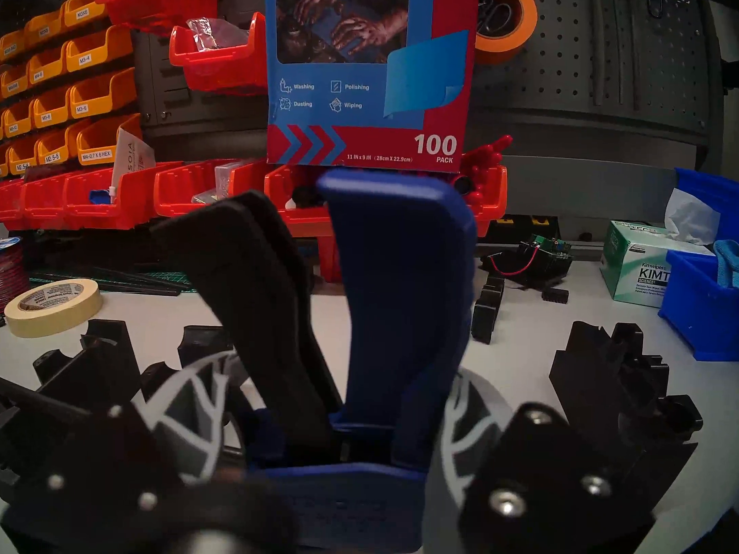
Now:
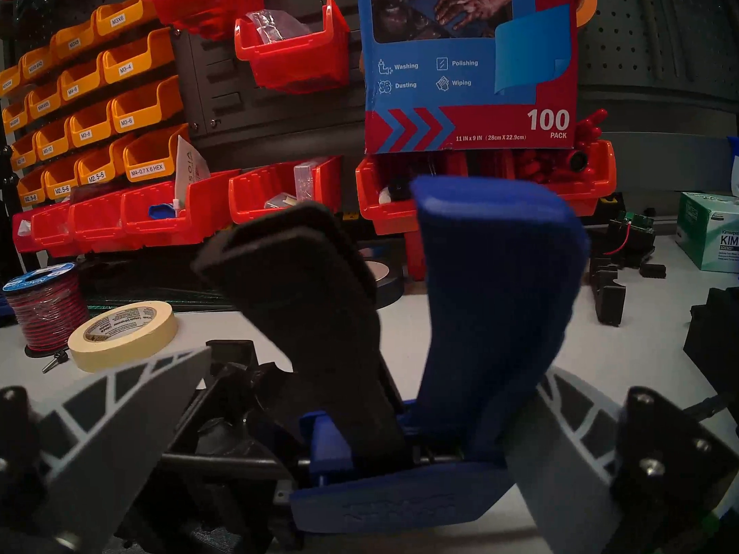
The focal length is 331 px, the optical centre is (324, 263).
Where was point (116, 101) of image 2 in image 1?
[75, 88]
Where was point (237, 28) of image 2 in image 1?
[173, 35]
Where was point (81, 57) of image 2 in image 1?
[50, 43]
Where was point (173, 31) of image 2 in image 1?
[129, 28]
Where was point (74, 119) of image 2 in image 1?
[38, 101]
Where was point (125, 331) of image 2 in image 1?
[56, 304]
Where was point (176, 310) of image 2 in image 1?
[102, 288]
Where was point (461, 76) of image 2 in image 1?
[353, 99]
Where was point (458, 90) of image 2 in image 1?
[350, 112]
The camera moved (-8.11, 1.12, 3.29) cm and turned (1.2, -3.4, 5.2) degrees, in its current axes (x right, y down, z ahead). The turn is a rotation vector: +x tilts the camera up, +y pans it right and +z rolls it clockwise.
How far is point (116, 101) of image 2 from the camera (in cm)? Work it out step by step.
Match in image 1: (75, 88)
Lens distortion: too large to triangulate
Depth ~ 46.5 cm
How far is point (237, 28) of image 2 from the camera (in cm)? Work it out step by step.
Match in image 1: (173, 35)
Lens distortion: too large to triangulate
Depth ~ 31.8 cm
